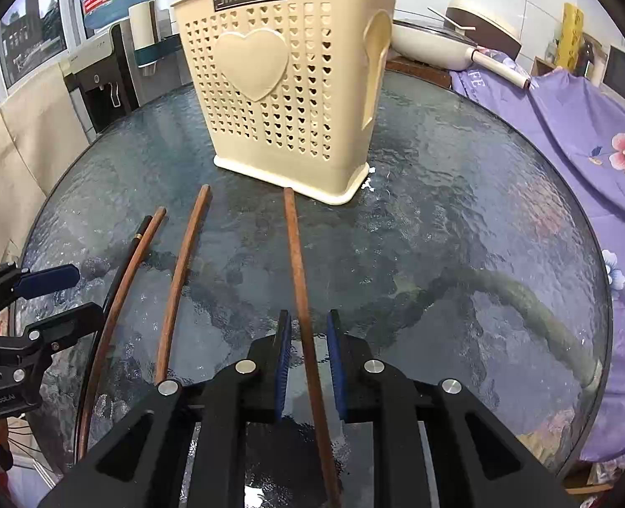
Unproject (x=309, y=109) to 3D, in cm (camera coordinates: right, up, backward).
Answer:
(-0.1, 8.3, -13.1)

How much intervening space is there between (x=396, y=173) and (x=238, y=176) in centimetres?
13.6

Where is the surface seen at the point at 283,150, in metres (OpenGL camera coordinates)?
(-0.019, 0.071, -0.166)

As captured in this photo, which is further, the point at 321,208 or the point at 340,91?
the point at 321,208

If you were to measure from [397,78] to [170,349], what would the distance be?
0.572 metres

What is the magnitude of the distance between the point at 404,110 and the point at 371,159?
15.7 cm

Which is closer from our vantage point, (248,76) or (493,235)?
(248,76)

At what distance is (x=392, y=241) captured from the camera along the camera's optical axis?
0.542 ft

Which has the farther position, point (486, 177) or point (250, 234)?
point (486, 177)

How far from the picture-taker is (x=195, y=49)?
120mm

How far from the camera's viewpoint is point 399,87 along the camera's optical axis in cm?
37.3

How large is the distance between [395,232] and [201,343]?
14.0cm

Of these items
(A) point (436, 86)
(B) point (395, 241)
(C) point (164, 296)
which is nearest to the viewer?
(C) point (164, 296)

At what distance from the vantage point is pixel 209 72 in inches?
5.27

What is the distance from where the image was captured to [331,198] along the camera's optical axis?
179mm

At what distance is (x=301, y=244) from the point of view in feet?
0.536

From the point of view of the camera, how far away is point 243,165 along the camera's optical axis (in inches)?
7.93

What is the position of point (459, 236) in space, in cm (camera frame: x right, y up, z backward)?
(10.9, 1.2, -16.9)

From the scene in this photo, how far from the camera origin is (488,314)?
13.2cm

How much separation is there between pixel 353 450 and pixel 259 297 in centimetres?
9.7

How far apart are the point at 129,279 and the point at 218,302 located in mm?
71

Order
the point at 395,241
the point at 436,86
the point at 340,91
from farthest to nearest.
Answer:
the point at 436,86 > the point at 395,241 > the point at 340,91

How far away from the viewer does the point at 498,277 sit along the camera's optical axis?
148 millimetres
